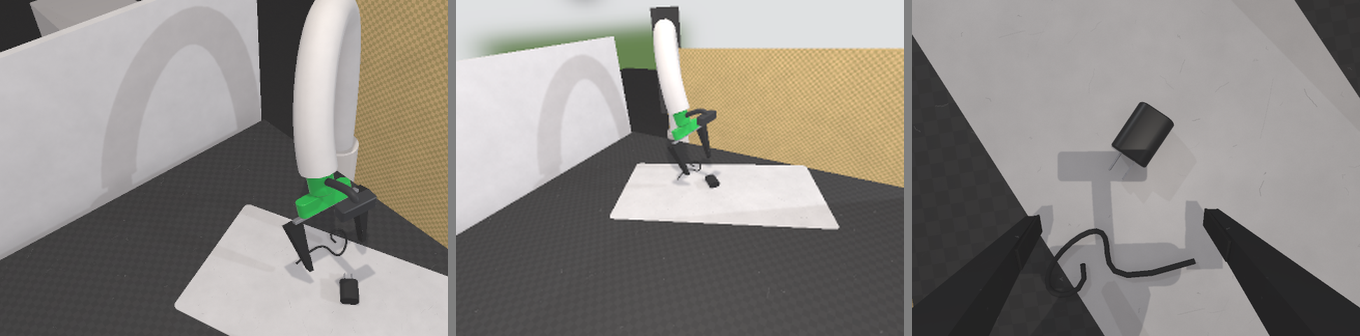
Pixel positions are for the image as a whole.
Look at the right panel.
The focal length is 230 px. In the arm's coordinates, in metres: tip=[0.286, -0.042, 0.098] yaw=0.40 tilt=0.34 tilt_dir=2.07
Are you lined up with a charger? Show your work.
Charger: at (1142, 135)
Where the gripper would land: (1123, 209)
Error right in the picture ≈ 0.016 m
Error up in the picture ≈ 0.057 m
Picture right, in the arm's axes = (cos(yaw), sin(yaw)) = (cos(0.40), sin(0.40)) = (0.921, 0.389)
Picture up, in the arm's axes = (-sin(yaw), cos(yaw)) = (-0.389, 0.921)
Move = error right × picture right + error up × picture up = 0.016 × (0.921, 0.389) + 0.057 × (-0.389, 0.921) = (-0.007, 0.059) m
New position = tip + move = (0.286, -0.042) + (-0.007, 0.059) = (0.279, 0.017) m
Distance to move = √((-0.007)² + 0.059²) = 0.059 m
Lined up (within 0.02 m)? 0.059 ≥ 0.02, so no
